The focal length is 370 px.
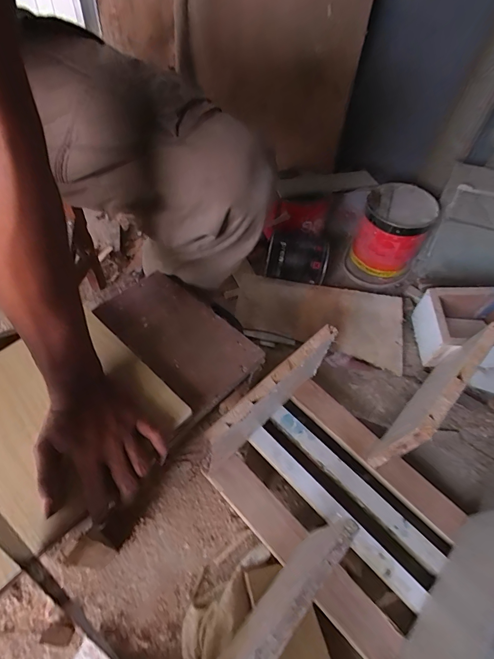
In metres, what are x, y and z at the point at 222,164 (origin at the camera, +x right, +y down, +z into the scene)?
(-0.021, -0.141, 0.312)

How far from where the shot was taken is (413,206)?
0.80 meters

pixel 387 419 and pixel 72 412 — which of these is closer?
pixel 72 412

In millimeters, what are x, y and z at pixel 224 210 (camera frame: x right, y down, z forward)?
(-21, -108, 331)

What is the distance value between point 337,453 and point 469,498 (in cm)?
22.5

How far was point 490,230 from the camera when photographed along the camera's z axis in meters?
0.87

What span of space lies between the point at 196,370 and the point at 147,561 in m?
0.29

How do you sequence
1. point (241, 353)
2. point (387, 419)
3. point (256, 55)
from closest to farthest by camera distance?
point (241, 353)
point (387, 419)
point (256, 55)

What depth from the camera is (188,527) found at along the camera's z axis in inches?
21.91

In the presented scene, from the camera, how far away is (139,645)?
1.547ft

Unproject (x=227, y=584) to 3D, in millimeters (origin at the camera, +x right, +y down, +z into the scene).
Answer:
(-27, 342, 505)

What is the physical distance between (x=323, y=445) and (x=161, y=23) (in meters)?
0.87

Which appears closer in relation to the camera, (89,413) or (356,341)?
(89,413)

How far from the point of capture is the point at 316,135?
81.8 cm

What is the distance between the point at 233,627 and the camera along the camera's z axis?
0.47 metres

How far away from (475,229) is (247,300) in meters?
0.57

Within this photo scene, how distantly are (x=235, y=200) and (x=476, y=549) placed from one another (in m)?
0.57

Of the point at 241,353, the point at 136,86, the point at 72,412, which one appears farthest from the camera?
the point at 241,353

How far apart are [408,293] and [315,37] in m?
0.56

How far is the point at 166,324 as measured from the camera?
0.51m

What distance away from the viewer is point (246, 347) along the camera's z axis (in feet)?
1.63

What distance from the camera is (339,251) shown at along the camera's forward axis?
89.9 cm

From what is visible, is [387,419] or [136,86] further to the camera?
[387,419]
